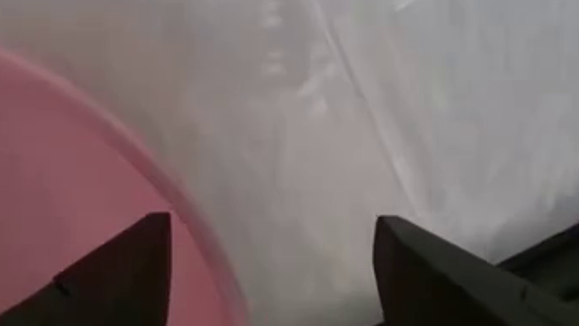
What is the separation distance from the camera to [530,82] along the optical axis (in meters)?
0.191

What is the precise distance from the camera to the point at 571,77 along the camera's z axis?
0.194 metres

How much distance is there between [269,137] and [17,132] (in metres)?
0.076

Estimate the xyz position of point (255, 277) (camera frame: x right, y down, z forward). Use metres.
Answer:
(-0.012, 0.038, 0.186)

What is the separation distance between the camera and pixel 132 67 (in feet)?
0.517

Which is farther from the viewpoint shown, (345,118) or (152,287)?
(345,118)

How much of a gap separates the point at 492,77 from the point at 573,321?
5.07 inches

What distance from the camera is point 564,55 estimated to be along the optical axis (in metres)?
0.191

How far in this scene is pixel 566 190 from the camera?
0.206 meters

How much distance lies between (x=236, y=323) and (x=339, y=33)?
0.099 meters

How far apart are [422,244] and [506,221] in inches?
4.86

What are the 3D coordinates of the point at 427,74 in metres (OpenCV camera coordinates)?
(0.043, -0.028, 0.181)

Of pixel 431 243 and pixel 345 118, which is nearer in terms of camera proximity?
pixel 431 243

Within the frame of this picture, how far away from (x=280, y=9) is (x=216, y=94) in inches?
1.25

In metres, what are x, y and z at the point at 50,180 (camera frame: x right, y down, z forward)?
(-0.072, 0.005, 0.160)

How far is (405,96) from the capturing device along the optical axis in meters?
0.181

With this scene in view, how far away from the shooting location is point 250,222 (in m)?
0.180

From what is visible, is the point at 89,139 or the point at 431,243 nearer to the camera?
the point at 431,243

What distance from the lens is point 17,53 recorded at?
0.148 metres

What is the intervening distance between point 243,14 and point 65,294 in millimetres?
112

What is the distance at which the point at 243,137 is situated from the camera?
172 millimetres
